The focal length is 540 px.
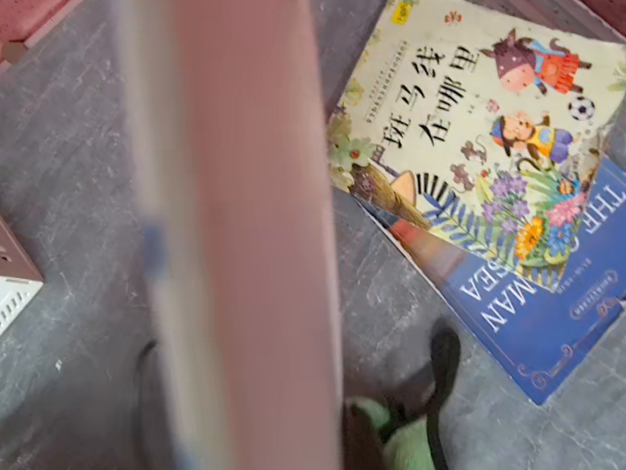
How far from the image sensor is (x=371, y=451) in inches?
3.48

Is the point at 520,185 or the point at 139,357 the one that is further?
the point at 139,357

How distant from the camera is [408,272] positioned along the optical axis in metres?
0.40

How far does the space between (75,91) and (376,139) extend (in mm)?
308

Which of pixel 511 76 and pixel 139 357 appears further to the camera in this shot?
pixel 139 357

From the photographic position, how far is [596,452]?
353mm

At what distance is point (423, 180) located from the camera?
0.39m

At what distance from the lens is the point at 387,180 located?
39.2cm

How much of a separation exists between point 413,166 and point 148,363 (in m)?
0.25

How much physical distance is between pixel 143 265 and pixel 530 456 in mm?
311

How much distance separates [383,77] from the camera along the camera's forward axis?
0.41m

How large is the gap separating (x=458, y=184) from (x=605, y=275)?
10.5 centimetres

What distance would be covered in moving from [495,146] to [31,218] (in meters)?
0.41

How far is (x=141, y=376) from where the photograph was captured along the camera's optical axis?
44.8 cm

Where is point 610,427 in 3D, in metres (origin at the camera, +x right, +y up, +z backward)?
(0.180, -0.105, -0.352)

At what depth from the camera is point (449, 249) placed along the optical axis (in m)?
0.38

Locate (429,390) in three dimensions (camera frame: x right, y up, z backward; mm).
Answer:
(78, -93, -385)

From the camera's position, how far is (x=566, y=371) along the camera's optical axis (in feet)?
1.17

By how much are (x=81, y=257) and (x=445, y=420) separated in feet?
1.04

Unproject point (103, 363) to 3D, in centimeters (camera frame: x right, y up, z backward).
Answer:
(-16.7, -9.1, -45.8)

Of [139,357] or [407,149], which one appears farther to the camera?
[139,357]
